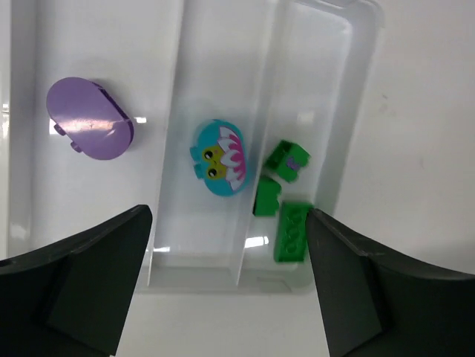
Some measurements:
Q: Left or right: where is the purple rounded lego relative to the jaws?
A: Left.
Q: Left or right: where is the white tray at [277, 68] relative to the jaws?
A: Right.
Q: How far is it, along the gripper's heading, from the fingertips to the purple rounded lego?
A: 8.3 cm.
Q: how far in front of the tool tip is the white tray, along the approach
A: 16.1 cm.
